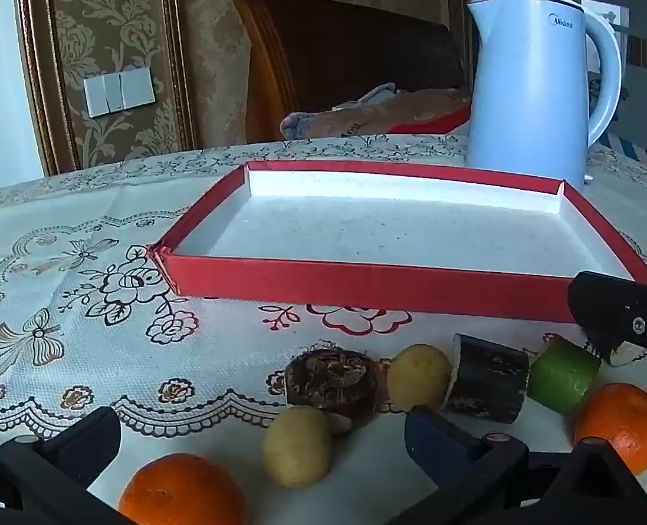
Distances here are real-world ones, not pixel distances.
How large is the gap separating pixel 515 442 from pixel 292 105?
1242 mm

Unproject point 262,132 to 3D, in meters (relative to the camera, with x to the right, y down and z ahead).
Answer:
(-0.170, -0.383, 1.251)

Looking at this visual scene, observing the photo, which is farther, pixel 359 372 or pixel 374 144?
pixel 374 144

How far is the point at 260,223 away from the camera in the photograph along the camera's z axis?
365 mm

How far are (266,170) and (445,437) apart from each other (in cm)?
34.6

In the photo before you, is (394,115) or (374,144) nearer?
(374,144)

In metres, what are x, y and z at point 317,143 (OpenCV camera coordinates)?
(-0.006, -0.177, 0.640)

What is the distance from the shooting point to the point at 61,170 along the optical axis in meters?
0.793

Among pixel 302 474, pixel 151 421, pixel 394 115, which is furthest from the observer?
pixel 394 115

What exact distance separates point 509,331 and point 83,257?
12.51 inches

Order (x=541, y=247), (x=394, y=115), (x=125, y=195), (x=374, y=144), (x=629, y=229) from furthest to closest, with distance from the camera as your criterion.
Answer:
(x=394, y=115)
(x=374, y=144)
(x=125, y=195)
(x=629, y=229)
(x=541, y=247)

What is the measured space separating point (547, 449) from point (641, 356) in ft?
0.369

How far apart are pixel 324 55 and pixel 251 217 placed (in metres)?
1.174

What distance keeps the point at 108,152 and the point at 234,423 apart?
894 mm

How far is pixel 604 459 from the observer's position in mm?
78

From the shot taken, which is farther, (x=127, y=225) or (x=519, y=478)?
(x=127, y=225)

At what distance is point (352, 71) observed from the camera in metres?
1.492

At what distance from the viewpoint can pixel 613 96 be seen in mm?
437

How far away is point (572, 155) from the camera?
16.89 inches

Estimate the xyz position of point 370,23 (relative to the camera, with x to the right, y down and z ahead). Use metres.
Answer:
(0.216, -0.973, 1.610)

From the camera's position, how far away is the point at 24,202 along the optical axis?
0.477 meters

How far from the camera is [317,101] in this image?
1319 millimetres

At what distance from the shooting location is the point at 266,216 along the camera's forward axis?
0.378 metres
